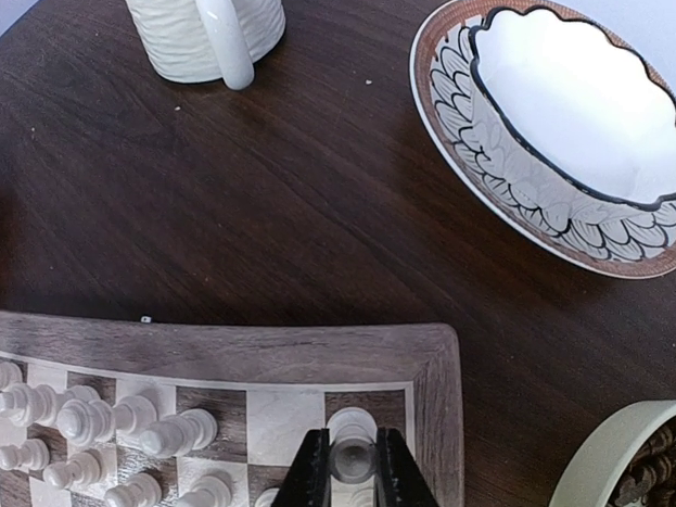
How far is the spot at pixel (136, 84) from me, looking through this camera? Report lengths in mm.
Approximately 221 millimetres
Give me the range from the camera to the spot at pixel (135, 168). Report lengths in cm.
Approximately 19.7 centimetres
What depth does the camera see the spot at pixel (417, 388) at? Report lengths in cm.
Approximately 13.3 centimetres
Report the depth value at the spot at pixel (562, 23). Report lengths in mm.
Approximately 166 millimetres
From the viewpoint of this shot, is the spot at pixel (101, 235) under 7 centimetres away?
No
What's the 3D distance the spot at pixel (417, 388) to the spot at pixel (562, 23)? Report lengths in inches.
Approximately 8.8 inches
